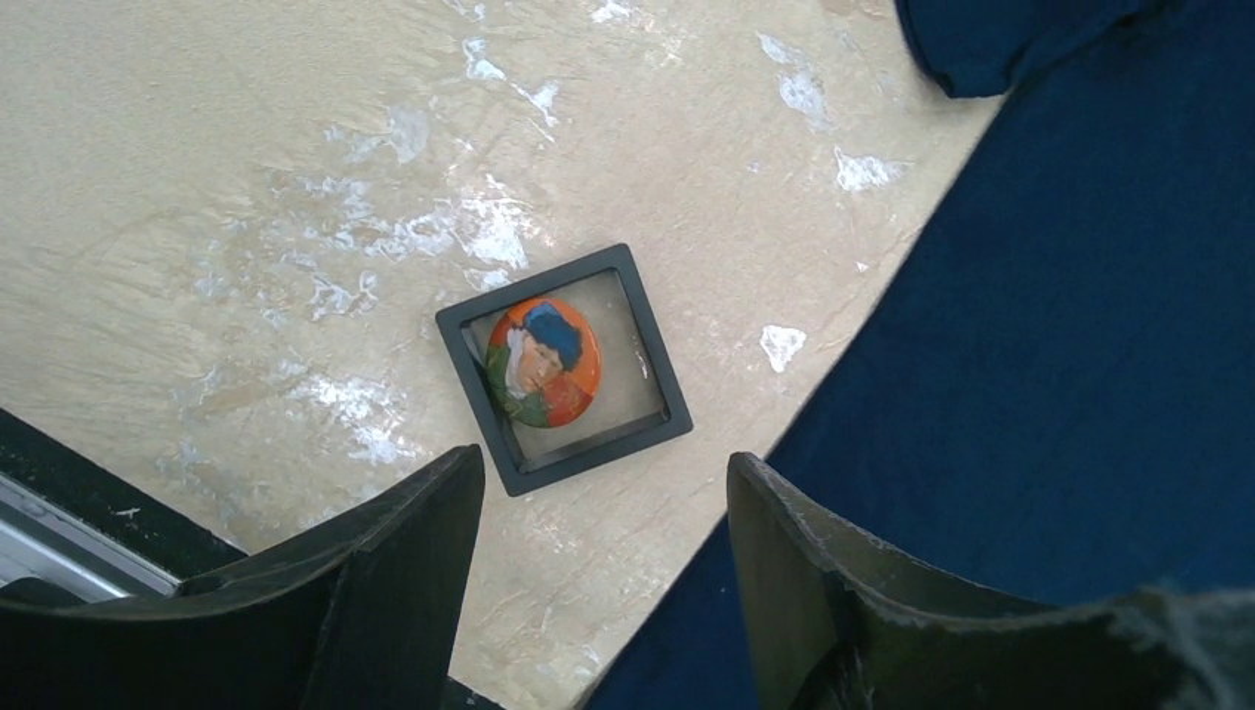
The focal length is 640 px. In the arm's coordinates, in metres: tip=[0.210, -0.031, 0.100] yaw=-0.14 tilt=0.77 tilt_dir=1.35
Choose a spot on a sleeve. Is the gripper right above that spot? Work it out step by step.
Sleeve: at (981, 43)
Where the gripper would land: (595, 405)
Offset right in the image ≈ 0.139 m
Offset up in the image ≈ 0.132 m
Image right, in the arm's axes = (cos(yaw), sin(yaw)) = (cos(-0.14), sin(-0.14)) = (0.990, -0.140)
Image up, in the arm's axes = (-sin(yaw), cos(yaw)) = (0.140, 0.990)
Move = offset right × image right + offset up × image up = 0.139 × (0.990, -0.140) + 0.132 × (0.140, 0.990) = (0.156, 0.111) m
New position = tip + move = (0.210, -0.031) + (0.156, 0.111) = (0.366, 0.080) m
Distance to move = √(0.156² + 0.111²) = 0.191 m
Lined up (within 0.02 m)? 0.191 ≥ 0.02, so no
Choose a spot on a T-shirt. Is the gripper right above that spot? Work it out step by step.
T-shirt: at (1021, 432)
Where the gripper would land: (595, 405)
Offset right in the image ≈ 0.166 m
Offset up in the image ≈ -0.012 m
Image right, in the arm's axes = (cos(yaw), sin(yaw)) = (cos(-0.14), sin(-0.14)) = (0.990, -0.140)
Image up, in the arm's axes = (-sin(yaw), cos(yaw)) = (0.140, 0.990)
Move = offset right × image right + offset up × image up = 0.166 × (0.990, -0.140) + (-0.012) × (0.140, 0.990) = (0.163, -0.035) m
New position = tip + move = (0.210, -0.031) + (0.163, -0.035) = (0.373, -0.066) m
Distance to move = √(0.163² + (-0.035)²) = 0.167 m
Lined up (within 0.02 m)? 0.167 ≥ 0.02, so no
